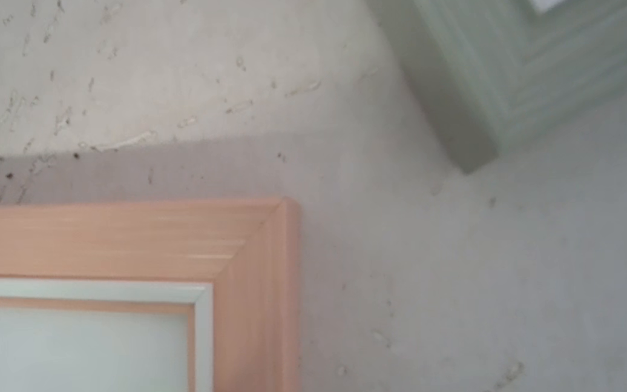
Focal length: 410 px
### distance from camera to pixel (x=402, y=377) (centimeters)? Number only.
9.6

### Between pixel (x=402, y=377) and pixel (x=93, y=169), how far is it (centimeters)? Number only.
9.6

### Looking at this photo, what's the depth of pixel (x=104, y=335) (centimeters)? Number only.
9.4

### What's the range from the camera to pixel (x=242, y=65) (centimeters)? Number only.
10.7

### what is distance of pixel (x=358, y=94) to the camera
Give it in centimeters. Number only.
10.4

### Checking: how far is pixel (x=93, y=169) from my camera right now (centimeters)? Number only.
10.8

